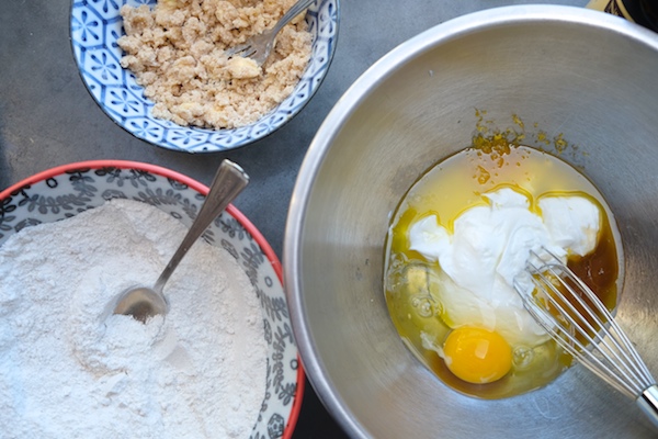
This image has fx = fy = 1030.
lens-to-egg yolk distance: 59.5 centimeters
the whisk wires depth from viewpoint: 61.3 centimeters
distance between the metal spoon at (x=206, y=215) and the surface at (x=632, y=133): 24.1 centimeters
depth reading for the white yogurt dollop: 59.6 centimeters
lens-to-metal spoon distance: 56.9 centimeters
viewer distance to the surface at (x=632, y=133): 57.6 centimeters
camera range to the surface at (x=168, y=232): 61.0 centimeters
